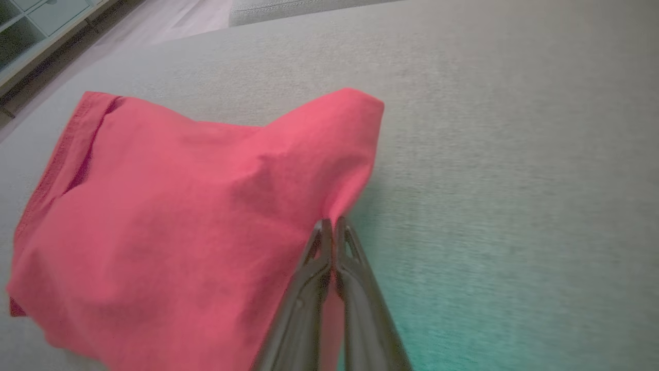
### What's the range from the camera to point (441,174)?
5.9 inches.

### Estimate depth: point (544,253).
4.7 inches.

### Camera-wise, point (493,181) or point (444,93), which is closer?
Point (493,181).

